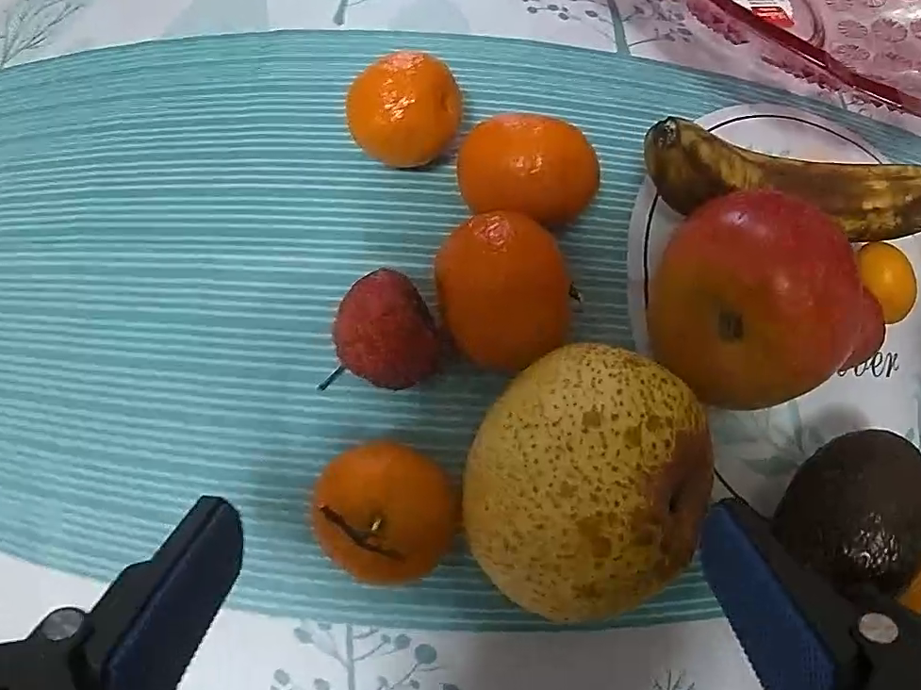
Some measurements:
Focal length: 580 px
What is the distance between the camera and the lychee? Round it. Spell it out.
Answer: six inches
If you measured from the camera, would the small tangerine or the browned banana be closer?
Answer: the small tangerine
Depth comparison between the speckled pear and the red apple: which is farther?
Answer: the red apple
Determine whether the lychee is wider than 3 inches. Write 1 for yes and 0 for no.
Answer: 0
